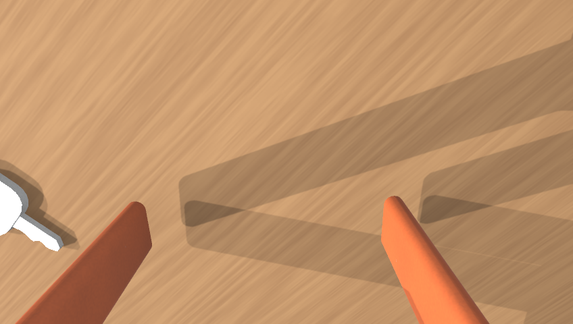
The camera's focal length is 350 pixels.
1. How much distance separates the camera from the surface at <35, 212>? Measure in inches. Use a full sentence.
From where the picture was taken, the surface at <35, 212> is about 5.5 inches away.
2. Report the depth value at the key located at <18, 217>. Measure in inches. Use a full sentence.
In camera coordinates, the key located at <18, 217> has a depth of 5.4 inches.
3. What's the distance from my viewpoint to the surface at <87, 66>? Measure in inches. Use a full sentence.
The depth of the surface at <87, 66> is 4.8 inches.
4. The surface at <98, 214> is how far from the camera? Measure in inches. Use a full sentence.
The surface at <98, 214> appears at a camera distance of 5.5 inches.
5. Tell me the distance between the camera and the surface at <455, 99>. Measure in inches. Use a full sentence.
The depth at the surface at <455, 99> is 4.9 inches.
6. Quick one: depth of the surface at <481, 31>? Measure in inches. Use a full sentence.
Along the camera's viewing axis, the surface at <481, 31> is 4.6 inches out.
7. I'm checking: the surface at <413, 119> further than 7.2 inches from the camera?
No.
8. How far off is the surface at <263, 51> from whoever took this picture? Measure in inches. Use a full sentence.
The distance between the lens and the surface at <263, 51> is 4.7 inches.
